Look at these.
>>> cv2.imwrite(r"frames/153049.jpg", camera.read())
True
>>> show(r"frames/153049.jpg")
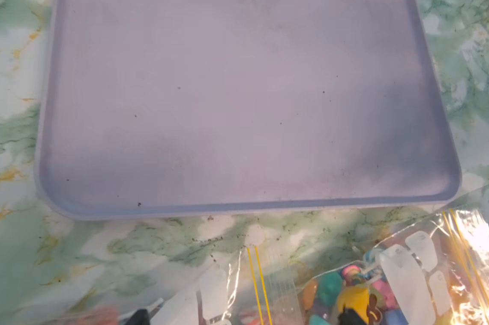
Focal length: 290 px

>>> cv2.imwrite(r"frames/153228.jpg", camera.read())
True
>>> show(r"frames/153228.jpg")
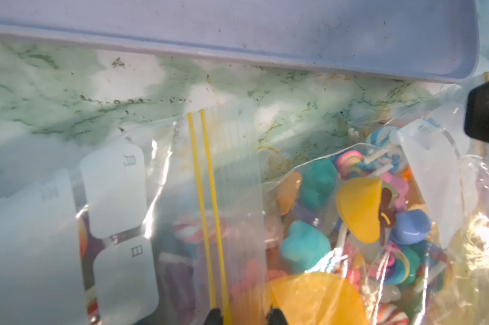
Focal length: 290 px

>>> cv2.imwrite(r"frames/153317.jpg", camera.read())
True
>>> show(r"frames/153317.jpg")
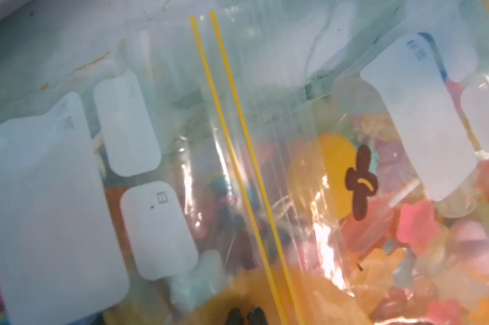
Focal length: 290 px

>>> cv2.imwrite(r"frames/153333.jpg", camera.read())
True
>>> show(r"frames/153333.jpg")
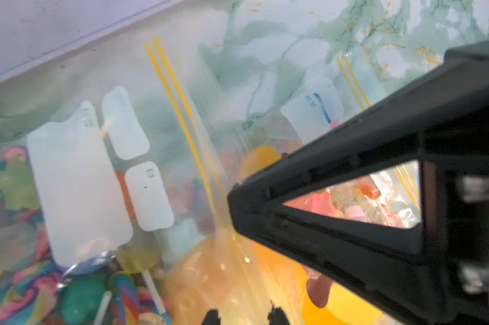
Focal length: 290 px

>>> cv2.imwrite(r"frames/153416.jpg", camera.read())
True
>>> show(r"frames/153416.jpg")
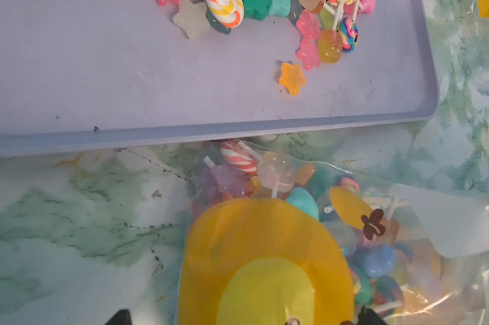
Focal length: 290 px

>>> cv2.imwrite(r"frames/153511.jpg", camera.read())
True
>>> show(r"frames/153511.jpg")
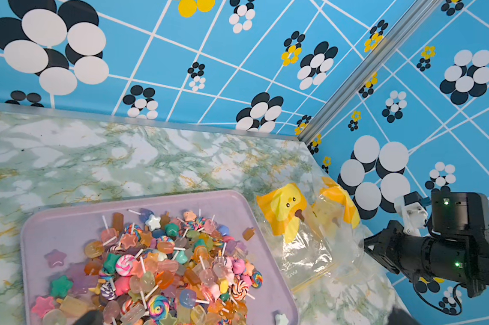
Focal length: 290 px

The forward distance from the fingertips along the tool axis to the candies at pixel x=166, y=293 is 0.20 meters.
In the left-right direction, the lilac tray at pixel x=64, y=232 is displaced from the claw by 0.24 meters left.
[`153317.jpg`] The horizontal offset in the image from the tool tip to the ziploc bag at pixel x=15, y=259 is 0.06 meters left.
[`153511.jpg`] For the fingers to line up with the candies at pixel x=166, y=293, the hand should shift 0.10 meters left.
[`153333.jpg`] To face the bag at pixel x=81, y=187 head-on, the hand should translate 0.07 meters left and 0.02 meters up.
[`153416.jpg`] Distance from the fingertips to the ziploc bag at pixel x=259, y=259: 0.04 meters.
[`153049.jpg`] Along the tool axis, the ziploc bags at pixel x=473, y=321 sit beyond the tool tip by 0.08 meters.
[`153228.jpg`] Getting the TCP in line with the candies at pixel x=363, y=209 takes 0.05 meters right and 0.01 meters up.
